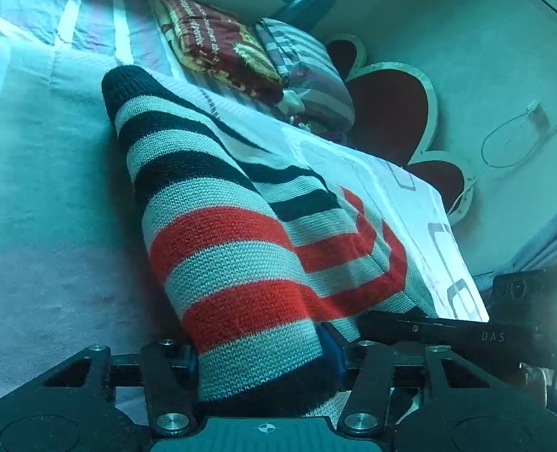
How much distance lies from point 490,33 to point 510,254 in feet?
4.06

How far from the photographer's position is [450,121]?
4.815 ft

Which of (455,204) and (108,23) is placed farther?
(455,204)

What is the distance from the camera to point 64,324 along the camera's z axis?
10.8 centimetres

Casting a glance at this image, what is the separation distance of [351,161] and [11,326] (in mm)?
515

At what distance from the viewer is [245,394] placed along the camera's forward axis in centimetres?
9.1

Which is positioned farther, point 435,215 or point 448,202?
point 448,202

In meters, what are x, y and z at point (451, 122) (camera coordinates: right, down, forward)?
(0.920, -0.565, 1.464)

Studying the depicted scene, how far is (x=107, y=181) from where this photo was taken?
6.47 inches

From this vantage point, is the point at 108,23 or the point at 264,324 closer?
the point at 264,324

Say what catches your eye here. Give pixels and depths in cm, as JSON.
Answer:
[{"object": "striped knit sweater", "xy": [224, 247], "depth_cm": 11.4}, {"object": "bed", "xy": [19, 196], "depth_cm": 11.8}]

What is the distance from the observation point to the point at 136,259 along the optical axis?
0.15 meters

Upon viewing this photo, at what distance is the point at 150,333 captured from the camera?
13.7 cm

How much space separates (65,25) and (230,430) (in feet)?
3.60

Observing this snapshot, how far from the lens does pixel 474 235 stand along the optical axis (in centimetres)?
139.4

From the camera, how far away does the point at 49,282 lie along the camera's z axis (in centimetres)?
11.2

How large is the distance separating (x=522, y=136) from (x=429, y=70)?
0.66m

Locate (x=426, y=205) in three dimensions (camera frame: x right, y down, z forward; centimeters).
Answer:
(36.2, -5.6, 72.1)
